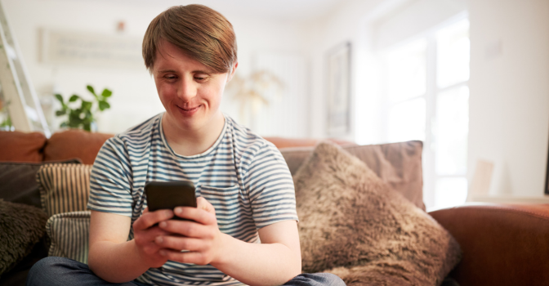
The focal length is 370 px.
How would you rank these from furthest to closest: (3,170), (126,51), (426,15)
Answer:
(126,51), (426,15), (3,170)

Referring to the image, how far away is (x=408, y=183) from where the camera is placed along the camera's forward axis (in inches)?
52.9

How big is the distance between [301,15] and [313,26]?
1.11 feet

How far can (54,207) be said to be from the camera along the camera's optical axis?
1.18 metres

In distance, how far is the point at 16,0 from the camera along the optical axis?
4.15m

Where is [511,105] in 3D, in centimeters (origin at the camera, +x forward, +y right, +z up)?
(233, 147, 24)

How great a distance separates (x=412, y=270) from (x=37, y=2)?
15.9 feet

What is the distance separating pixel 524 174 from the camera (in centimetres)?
224

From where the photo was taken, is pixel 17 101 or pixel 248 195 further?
pixel 17 101

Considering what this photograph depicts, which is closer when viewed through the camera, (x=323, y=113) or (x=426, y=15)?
(x=426, y=15)

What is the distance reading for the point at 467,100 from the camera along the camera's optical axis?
2855mm

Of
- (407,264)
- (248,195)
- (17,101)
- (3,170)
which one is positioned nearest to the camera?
(248,195)

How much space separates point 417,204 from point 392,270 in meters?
0.41

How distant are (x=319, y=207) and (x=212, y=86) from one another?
22.0 inches

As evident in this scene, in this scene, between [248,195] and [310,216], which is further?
[310,216]

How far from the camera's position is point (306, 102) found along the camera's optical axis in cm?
521

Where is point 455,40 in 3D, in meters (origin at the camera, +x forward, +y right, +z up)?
(3.10, 1.50, 0.85)

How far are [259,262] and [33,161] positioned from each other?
119 centimetres

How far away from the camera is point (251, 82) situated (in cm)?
484

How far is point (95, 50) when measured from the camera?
4.37m

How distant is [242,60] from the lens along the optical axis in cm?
484

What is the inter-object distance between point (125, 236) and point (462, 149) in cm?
288

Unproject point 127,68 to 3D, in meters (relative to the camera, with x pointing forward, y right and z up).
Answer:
(4.49, -1.77, 0.90)
